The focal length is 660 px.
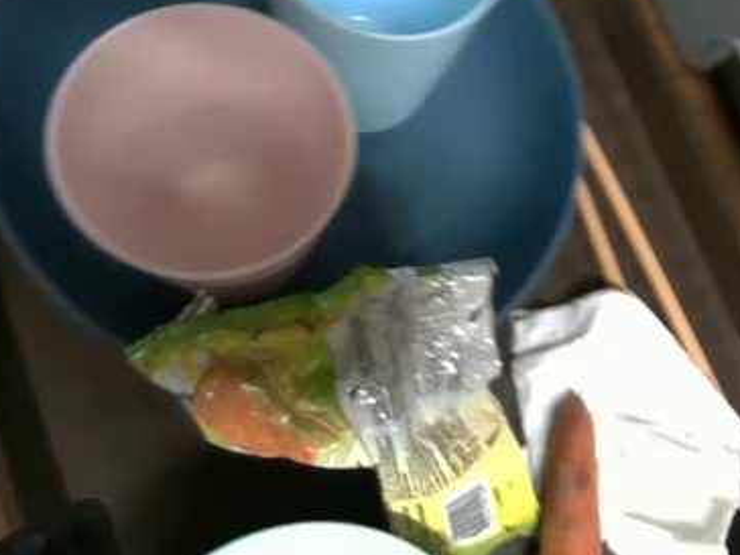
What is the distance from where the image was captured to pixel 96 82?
0.589 feet

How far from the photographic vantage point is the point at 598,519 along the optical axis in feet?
0.76

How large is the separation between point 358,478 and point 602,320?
0.11m

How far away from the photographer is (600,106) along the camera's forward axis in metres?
0.30

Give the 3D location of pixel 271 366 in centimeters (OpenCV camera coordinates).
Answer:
(-2.7, 2.5, 18.4)

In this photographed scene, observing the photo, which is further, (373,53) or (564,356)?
(564,356)

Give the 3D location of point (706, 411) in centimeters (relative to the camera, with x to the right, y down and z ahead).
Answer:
(13.2, 5.3, 24.6)

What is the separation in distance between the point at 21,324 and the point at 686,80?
302 mm

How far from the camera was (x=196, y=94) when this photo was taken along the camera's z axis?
193mm

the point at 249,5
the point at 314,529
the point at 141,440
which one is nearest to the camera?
the point at 314,529

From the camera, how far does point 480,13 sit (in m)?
0.19

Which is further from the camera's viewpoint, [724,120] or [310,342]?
[724,120]

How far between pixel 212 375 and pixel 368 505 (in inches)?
3.71

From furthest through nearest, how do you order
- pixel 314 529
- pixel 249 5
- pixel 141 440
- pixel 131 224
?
pixel 249 5, pixel 141 440, pixel 314 529, pixel 131 224

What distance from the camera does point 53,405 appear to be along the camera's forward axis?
0.24m

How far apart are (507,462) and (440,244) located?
0.286 feet

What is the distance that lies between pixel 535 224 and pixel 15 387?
0.628 feet

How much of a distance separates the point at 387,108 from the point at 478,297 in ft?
0.31

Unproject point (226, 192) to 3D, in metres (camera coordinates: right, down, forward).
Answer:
(-0.039, -0.024, 0.190)

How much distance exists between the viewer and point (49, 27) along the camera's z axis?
0.790ft

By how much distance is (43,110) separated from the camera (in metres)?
0.24

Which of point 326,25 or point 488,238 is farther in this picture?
point 488,238

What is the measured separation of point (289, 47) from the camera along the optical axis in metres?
0.18
